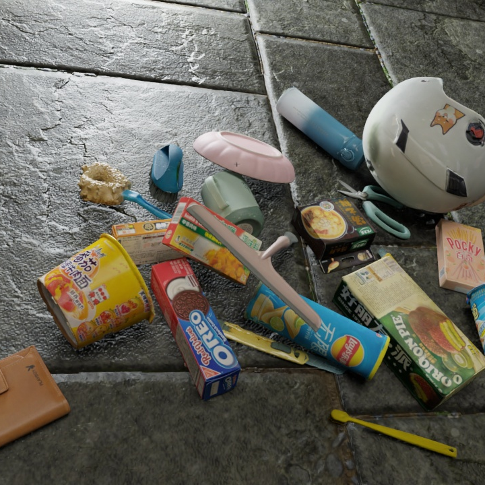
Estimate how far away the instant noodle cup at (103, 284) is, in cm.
84.0
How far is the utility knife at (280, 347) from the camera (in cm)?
92.6
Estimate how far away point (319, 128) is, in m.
1.229
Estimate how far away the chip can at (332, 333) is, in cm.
92.6
